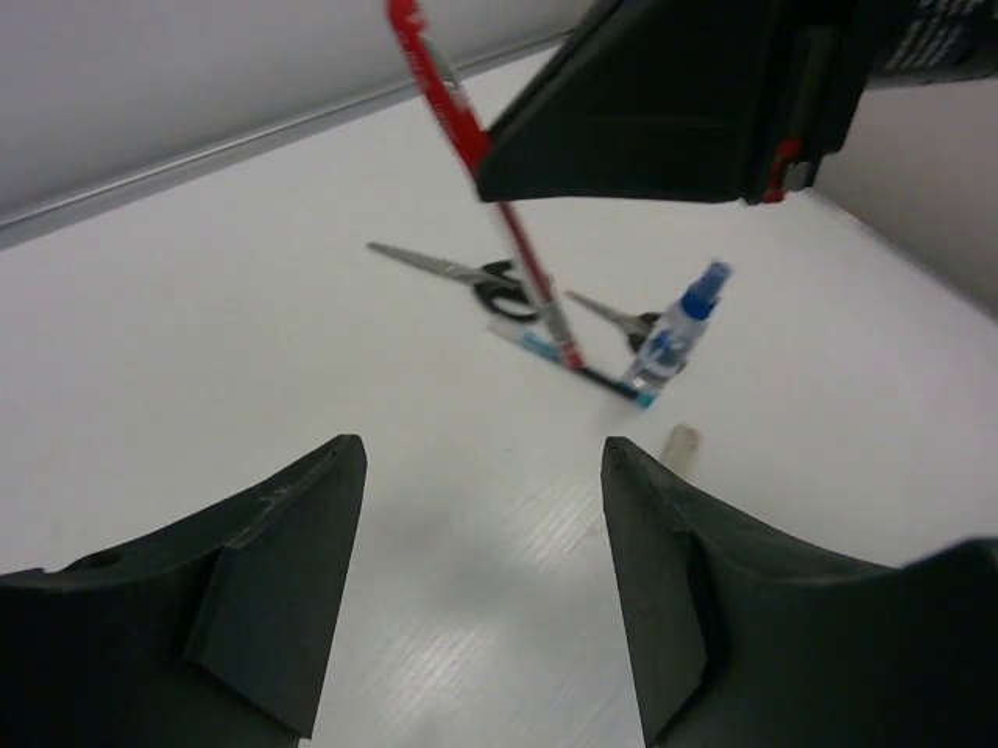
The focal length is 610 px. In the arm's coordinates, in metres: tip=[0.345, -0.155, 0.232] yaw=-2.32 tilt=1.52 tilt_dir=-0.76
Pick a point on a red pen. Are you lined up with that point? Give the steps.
Red pen: pixel (434, 77)
Spot straight below the gripper: (416, 661)
Gap right in the image ≈ -0.021 m (as if seen from straight overhead; perspective puts the point's pixel right of the landing spot)
Gap up in the image ≈ 0.091 m
Image right, in the arm's axes = (cos(yaw), sin(yaw)) = (cos(-2.32), sin(-2.32)) = (-0.681, -0.732)
Image up, in the arm's axes = (-sin(yaw), cos(yaw)) = (0.732, -0.681)
Move = gap right · image right + gap up · image up = -0.021 · (-0.681, -0.732) + 0.091 · (0.732, -0.681) = (0.081, -0.047) m
Target = tip + move = (0.345, -0.155) + (0.081, -0.047) = (0.426, -0.202) m
Length of the move = √(0.081² + (-0.047)²) = 0.094 m
Lined up (within 0.02 m)? 0.094 ≥ 0.02, so no
